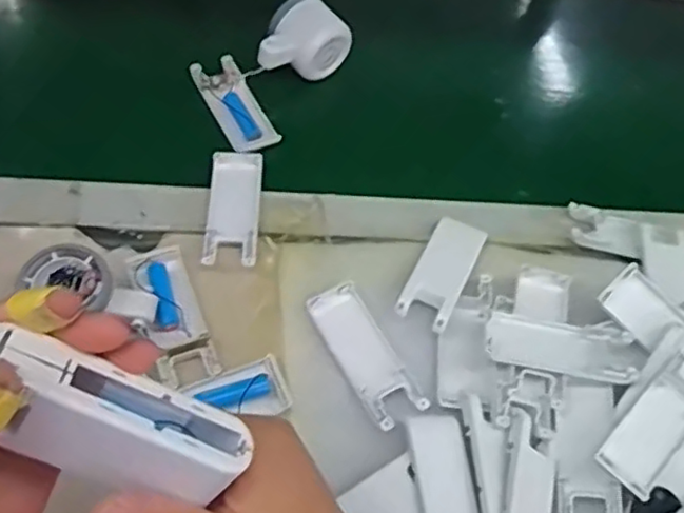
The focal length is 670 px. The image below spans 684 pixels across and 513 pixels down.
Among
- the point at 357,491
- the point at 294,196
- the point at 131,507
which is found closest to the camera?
the point at 131,507

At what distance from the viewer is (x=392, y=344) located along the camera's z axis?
0.481 metres

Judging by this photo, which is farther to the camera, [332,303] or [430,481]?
[332,303]

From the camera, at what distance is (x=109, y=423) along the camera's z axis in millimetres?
234

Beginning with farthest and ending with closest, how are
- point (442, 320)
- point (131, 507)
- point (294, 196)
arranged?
point (294, 196) > point (442, 320) > point (131, 507)

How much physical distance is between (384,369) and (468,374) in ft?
0.197

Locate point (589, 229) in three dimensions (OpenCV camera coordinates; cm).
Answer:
(20.2, -2.2, 55.3)

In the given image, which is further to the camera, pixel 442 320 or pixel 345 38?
pixel 345 38

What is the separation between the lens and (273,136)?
22.20 inches

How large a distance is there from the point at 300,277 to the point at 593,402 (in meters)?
0.223

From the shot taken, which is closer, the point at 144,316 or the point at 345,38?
the point at 144,316

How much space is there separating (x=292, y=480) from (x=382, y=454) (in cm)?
17.2

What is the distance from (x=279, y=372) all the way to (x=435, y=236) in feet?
0.530

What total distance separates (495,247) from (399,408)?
16.0 cm

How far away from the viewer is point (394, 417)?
1.482 feet

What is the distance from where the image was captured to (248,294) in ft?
1.608

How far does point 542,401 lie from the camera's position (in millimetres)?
460

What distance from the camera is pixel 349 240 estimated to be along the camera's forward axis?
1.718 feet

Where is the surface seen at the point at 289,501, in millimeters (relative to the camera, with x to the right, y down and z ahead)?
(-21, 99, 271)

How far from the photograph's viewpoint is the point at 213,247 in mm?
500

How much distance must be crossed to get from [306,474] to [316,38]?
409mm

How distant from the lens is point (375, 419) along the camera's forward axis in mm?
450

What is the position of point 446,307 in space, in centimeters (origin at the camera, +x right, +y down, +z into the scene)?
(7.5, 3.6, 48.5)
